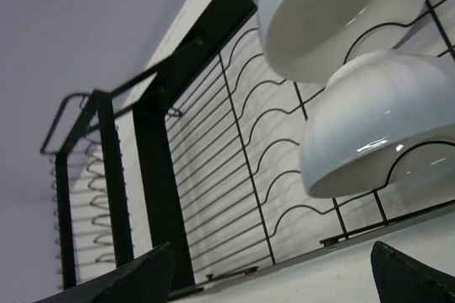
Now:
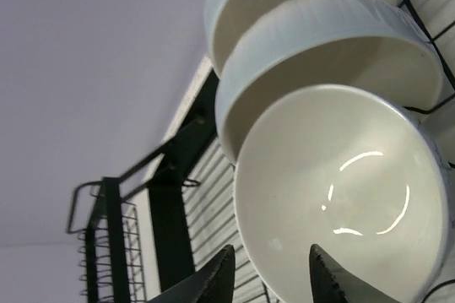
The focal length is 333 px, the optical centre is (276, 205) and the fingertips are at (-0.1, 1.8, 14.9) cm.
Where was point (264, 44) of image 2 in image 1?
out of view
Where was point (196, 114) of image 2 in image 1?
[197, 34]
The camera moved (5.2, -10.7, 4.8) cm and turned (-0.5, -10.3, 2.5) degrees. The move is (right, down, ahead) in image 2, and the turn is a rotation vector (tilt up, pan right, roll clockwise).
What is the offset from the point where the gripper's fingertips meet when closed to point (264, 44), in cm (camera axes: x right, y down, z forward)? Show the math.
Match in image 1: out of view, so can't triangulate
Depth by eye ≈ 14.4 cm
Right of the camera = (x - centre x) × depth / focal length = (264 - 276) × 14.4 / 333 = -0.5 cm
Down from the camera = (y - centre y) × depth / focal length = (44 - 205) × 14.4 / 333 = -7.0 cm
Offset = (right, down, depth) - fingertips = (-0.5, -7.0, 14.4) - (-0.1, 1.8, 14.9) = (-0.4, -8.8, -0.5) cm
If I closed now, would that point be between the fingertips? no
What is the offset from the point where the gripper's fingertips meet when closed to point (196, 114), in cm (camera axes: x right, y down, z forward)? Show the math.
Match in image 1: (197, 34)
Lens distortion: small
Without the rotation = (197, 34) rotated by (0.5, 10.3, -2.5) degrees = (251, 37)
Shift in y = 37 - 114 = -77 px
Pixels from centre = 37 - 205 = -168 px
Depth = (focal length × move down - pixels from centre × move ahead) / shift = (333 × (-10.7) - (-168) × 4.8) / (-77) = (-3563.1 - (-806.4)) / (-77) = -2756.7 / (-77) = 35.8 cm
Right of the camera = (x - centre x) × depth / focal length = (196 - 276) × 35.8 / 333 = -8.6 cm
Down from the camera = (y - centre y) × depth / focal length = (114 - 205) × 35.8 / 333 = -9.8 cm
Offset = (right, down, depth) - fingertips = (-8.6, -9.8, 35.8) - (-0.1, 1.8, 14.9) = (-8.5, -11.6, 20.9) cm
If I closed now, would that point be between the fingertips? no
